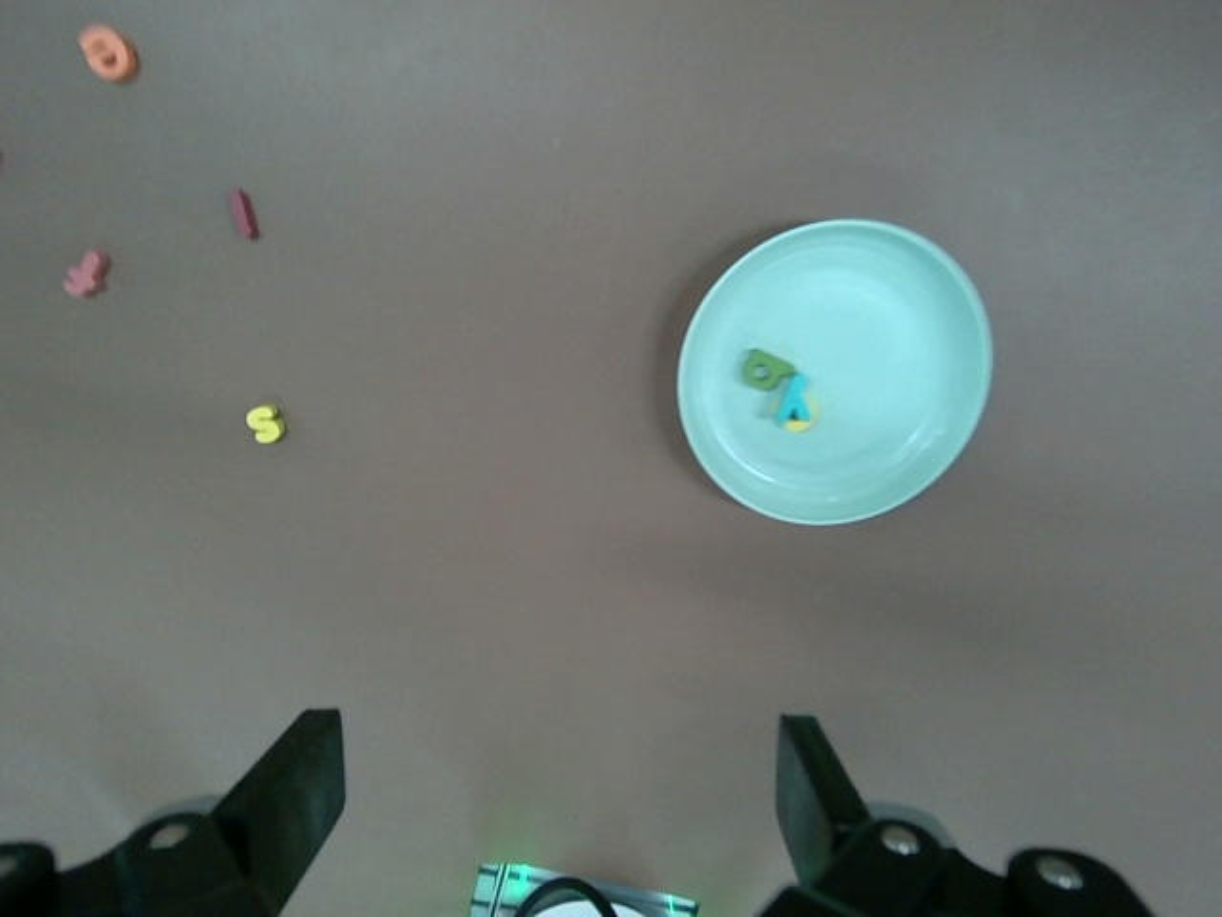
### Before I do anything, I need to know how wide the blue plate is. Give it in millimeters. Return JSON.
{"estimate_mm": 198}

